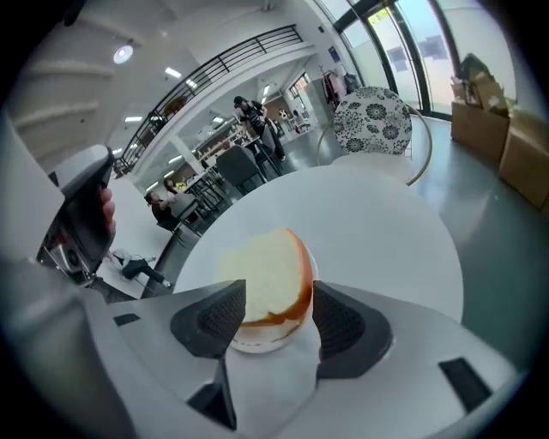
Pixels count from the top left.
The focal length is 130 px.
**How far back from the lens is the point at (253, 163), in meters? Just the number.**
1.376

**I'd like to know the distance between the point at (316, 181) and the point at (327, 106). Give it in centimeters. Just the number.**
490.4

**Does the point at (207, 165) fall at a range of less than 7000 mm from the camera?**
Yes

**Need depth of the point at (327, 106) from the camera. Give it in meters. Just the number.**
3.260

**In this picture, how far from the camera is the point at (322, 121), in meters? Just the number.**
3.994

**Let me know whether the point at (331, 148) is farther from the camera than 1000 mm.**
Yes

